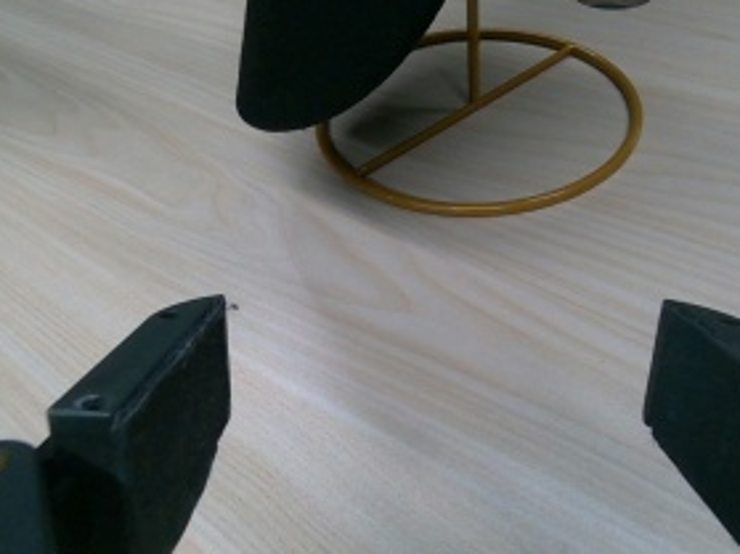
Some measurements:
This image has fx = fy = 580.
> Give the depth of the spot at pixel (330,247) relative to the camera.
Approximately 24.0 cm.
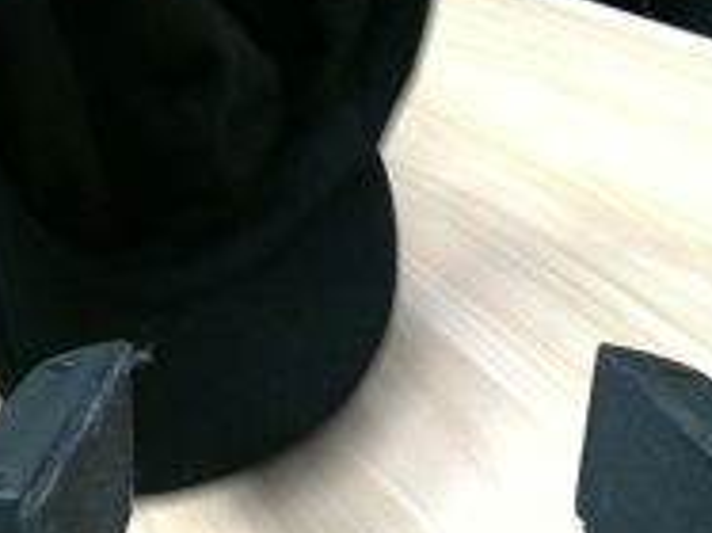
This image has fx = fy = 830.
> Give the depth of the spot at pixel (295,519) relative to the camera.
Approximately 27.8 cm.
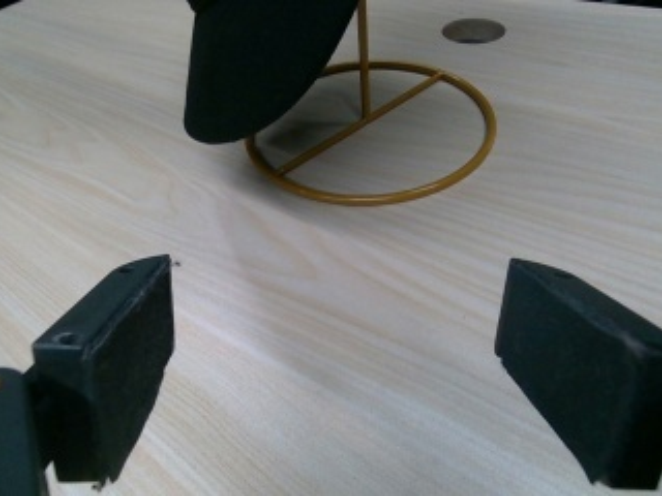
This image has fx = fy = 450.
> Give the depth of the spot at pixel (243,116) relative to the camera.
Approximately 18.1 cm.
